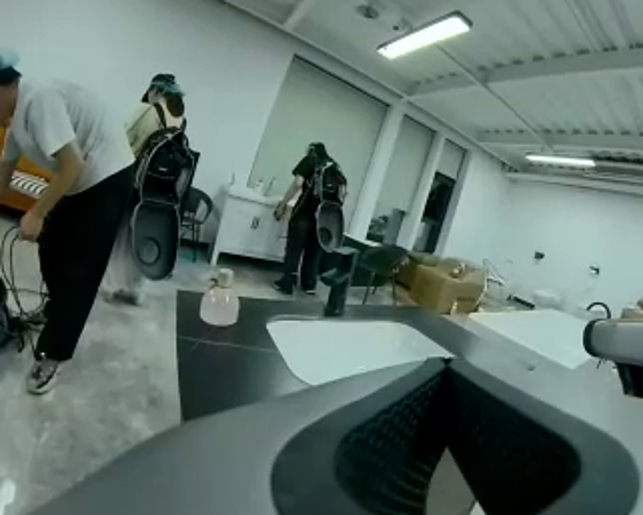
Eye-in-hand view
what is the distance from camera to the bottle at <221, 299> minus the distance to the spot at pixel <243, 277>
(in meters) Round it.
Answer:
-2.6 meters
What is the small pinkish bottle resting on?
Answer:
It is resting on the dark countertop, next to the sink.
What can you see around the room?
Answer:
I can see three people, a dark countertop with a sink, a small bottle, a white cabinet, chairs, cardboard boxes and ceiling lights.
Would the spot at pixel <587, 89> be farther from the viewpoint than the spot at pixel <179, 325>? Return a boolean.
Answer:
true
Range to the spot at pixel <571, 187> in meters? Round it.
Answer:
3.7 meters
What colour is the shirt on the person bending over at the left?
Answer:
The shirt is white.
